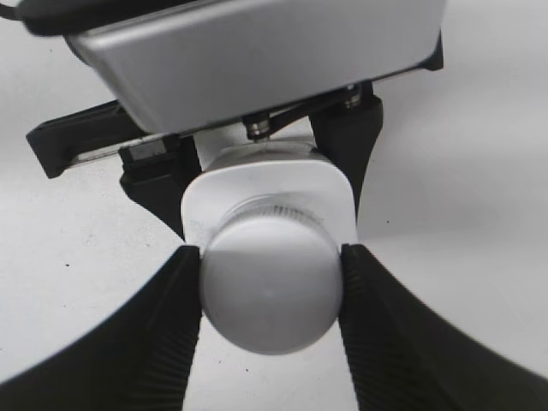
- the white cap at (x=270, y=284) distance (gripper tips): 10 mm
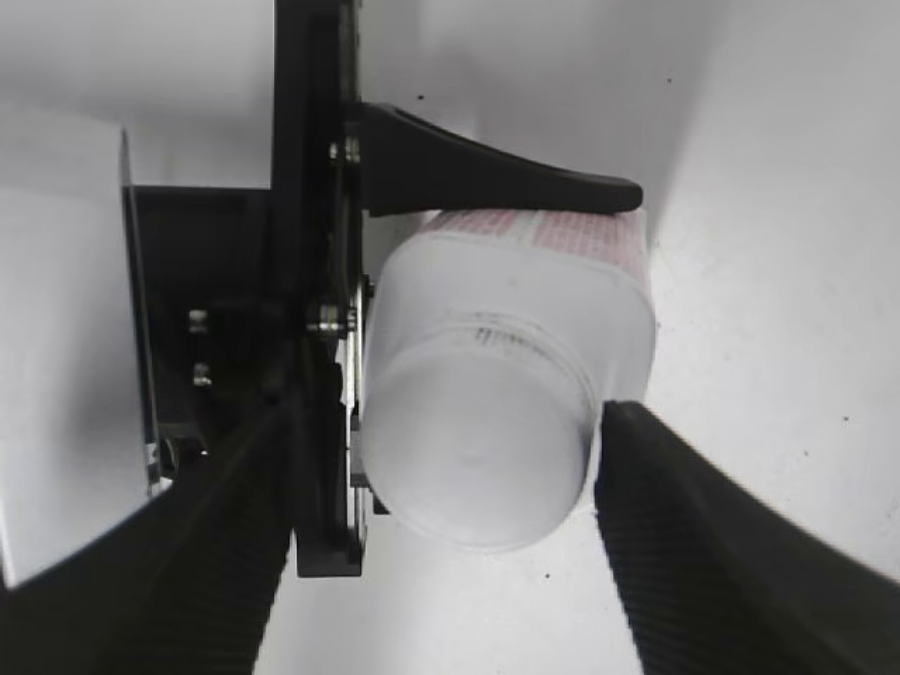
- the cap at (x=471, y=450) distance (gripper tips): 11 mm
